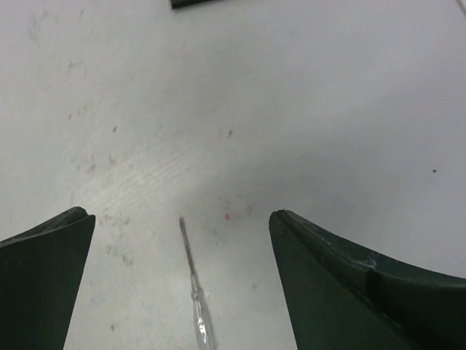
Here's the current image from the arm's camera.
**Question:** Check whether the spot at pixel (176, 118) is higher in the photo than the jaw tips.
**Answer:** yes

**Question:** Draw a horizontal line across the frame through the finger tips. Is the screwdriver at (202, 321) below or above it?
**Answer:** below

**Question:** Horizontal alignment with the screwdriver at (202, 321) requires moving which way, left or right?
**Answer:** right

